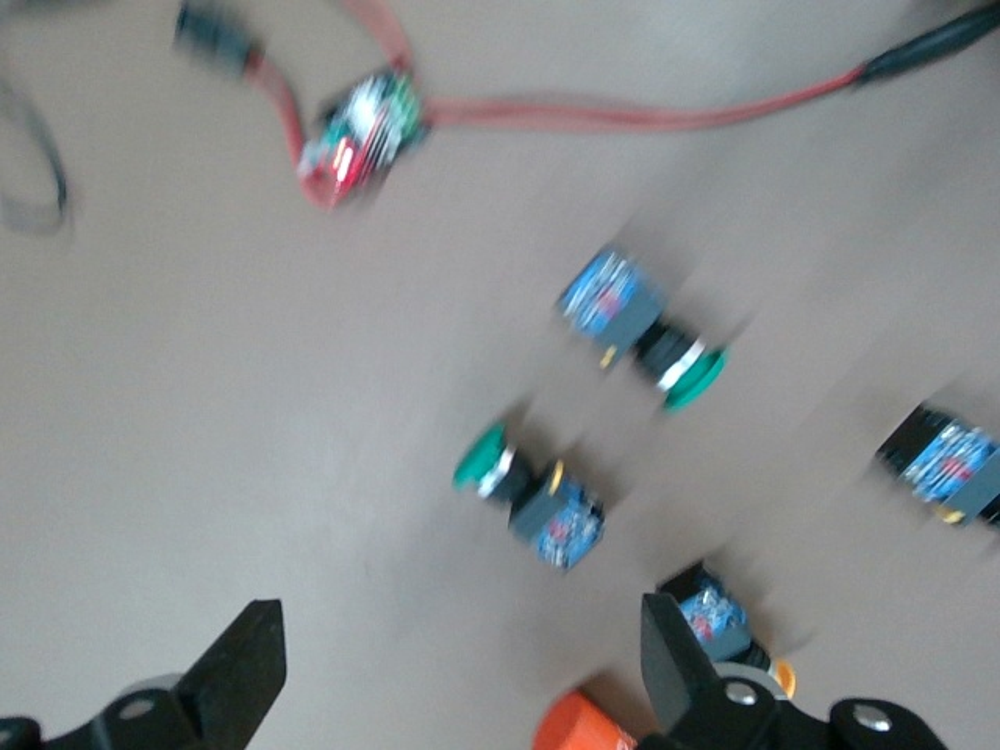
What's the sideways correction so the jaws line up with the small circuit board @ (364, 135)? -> The left-right offset of the small circuit board @ (364, 135) with respect to the end effector is 6 cm left.
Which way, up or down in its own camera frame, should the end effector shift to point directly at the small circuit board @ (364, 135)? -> Per the wrist feed, pointing the jaws at the small circuit board @ (364, 135) needs a move up.
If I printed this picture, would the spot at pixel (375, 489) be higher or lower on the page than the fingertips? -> The spot at pixel (375, 489) is higher in the picture.
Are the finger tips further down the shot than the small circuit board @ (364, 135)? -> Yes.
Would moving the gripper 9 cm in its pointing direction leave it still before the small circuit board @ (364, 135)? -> yes
